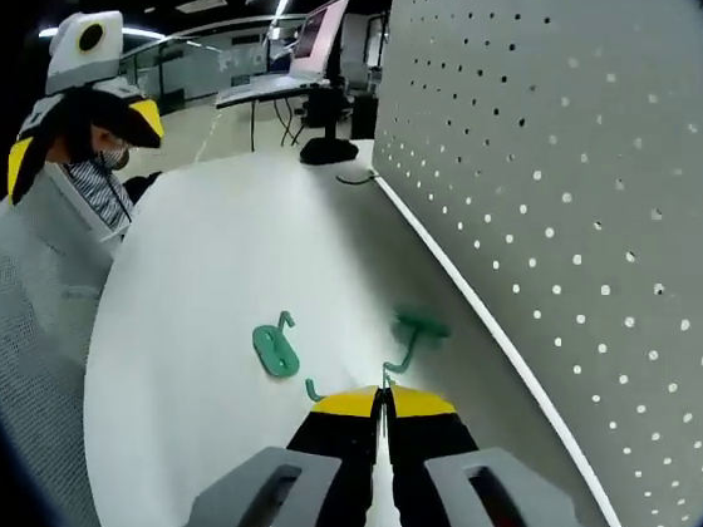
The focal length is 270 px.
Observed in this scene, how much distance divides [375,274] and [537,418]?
18.8cm

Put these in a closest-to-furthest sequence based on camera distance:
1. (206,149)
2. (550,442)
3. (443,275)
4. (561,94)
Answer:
(561,94), (550,442), (443,275), (206,149)

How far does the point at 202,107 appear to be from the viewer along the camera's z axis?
4369mm

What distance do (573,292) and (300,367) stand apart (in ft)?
0.602

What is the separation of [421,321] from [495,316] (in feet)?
0.207

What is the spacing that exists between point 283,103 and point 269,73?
677 millimetres

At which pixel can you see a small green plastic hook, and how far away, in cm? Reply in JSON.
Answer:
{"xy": [401, 363], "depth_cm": 17.7}

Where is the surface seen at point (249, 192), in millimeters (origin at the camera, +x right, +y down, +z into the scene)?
(-144, -98, 344)

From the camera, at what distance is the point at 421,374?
17.0 cm

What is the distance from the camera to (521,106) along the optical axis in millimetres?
122

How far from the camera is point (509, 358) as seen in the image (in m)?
0.176

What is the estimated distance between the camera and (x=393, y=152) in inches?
12.20

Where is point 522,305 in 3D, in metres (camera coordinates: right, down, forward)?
(0.122, 0.031, 0.160)

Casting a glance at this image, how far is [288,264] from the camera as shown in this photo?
9.68 inches

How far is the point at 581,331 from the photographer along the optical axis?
4.37 inches

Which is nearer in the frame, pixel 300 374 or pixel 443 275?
pixel 300 374

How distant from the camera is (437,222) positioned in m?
0.251

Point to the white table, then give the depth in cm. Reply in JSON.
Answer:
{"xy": [185, 304], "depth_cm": 20.2}

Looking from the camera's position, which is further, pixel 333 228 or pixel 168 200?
pixel 168 200
